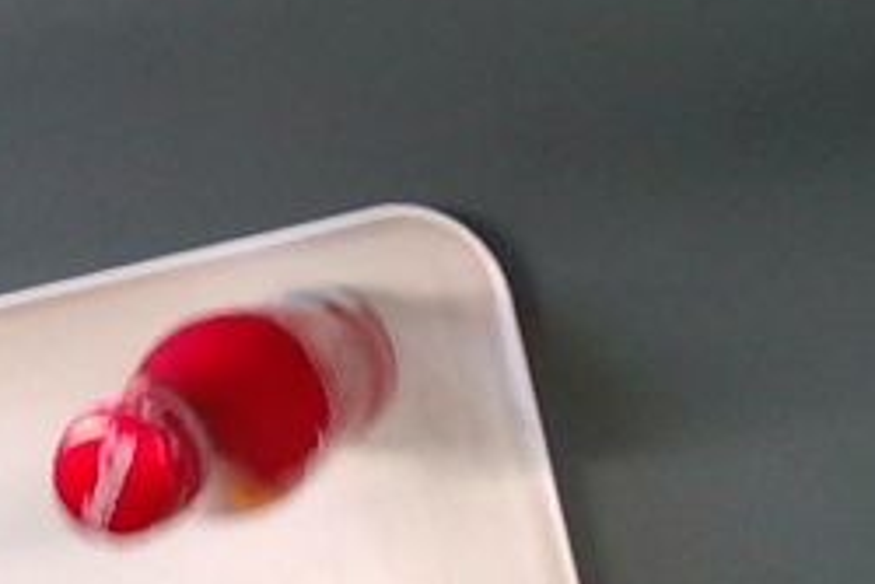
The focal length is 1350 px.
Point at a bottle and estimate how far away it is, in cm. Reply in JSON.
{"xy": [239, 396], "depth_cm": 34.3}
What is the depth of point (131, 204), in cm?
46.5
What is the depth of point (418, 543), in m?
0.435
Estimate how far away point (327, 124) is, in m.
0.450
